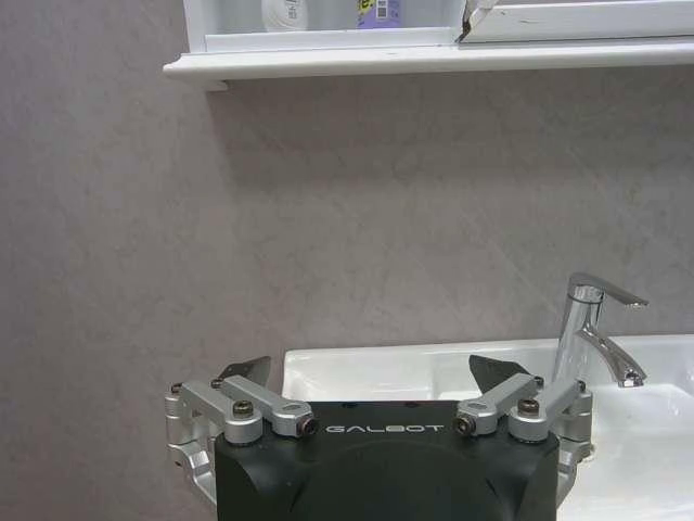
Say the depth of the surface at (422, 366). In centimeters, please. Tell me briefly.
Approximately 62.1 centimeters.
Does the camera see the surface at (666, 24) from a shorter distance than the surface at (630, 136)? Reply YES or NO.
YES
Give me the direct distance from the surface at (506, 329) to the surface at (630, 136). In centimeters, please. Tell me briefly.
About 31.0 centimeters apart.
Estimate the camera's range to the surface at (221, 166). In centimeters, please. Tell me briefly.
Somewhere near 56.3 centimeters.
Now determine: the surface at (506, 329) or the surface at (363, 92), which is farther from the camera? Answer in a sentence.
The surface at (506, 329) is deeper.
